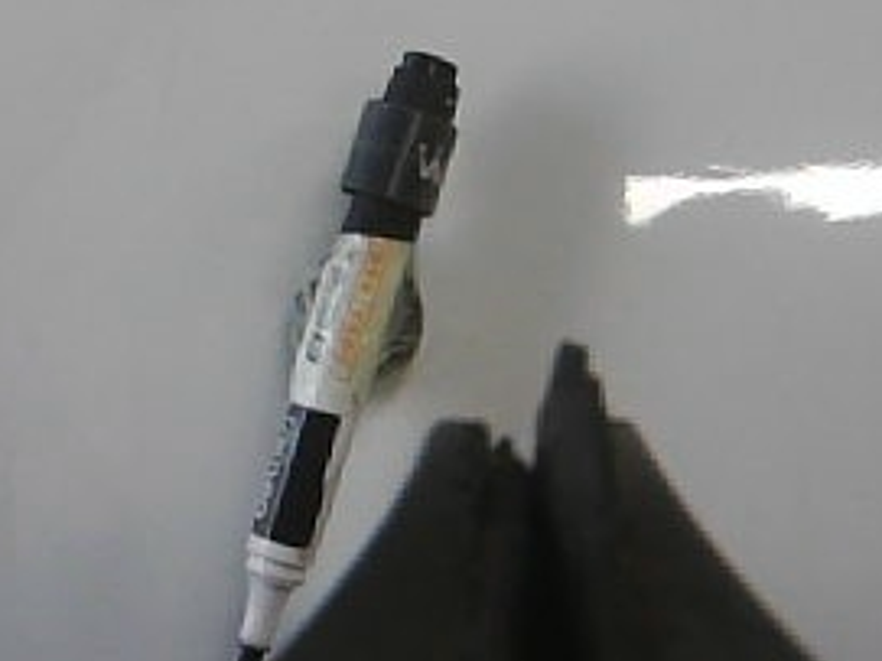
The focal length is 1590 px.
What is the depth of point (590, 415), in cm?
11.4
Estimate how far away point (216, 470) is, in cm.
36.3
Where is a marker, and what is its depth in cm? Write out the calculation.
Pixel: (401, 144)
Endpoints: (297, 356), (372, 379)
Apparent size = sqrt((372 - 297)**2 + (379 - 356)**2) = 78 px
Actual size ~ 1.7 cm
Distance = focal length * actual size / apparent size = 1590 * 1.7 / 78 = 34.7 cm
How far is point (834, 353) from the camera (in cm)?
36.6
